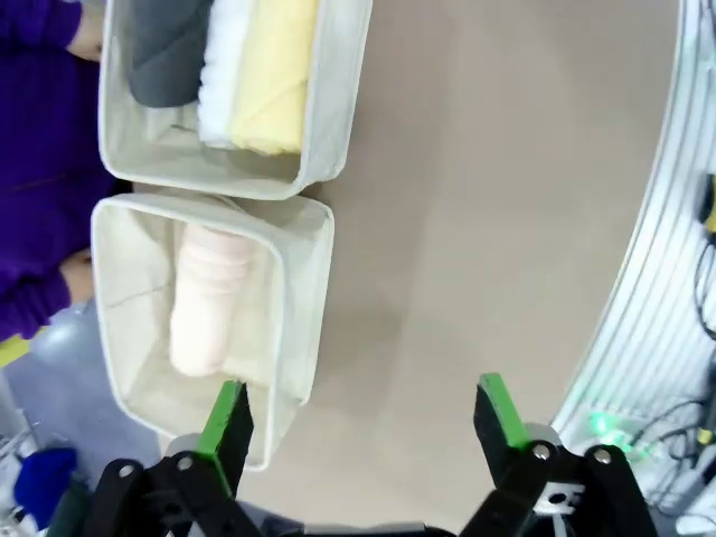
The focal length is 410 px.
Find the depth of the spot at (x=271, y=38). (Unit: cm) -> 26.1
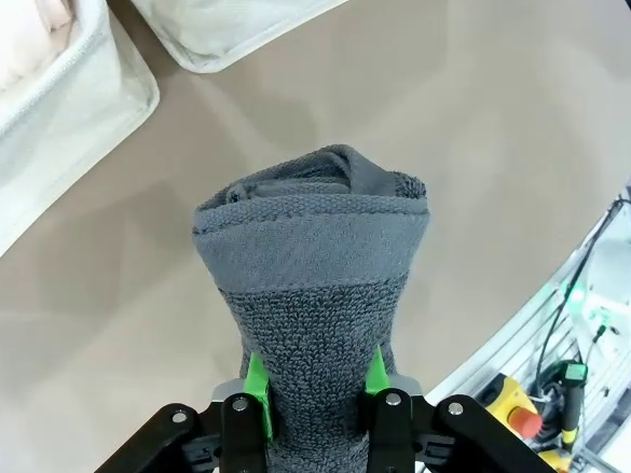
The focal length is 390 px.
Find the depth of the spot at (x=620, y=263). (Unit: cm) -> 48.4
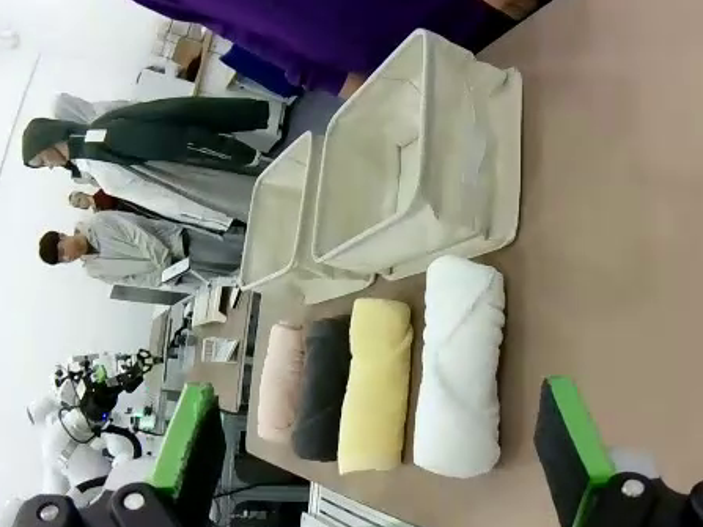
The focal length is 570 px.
Find the depth of the spot at (x=647, y=250). (Unit: cm) -> 42.6
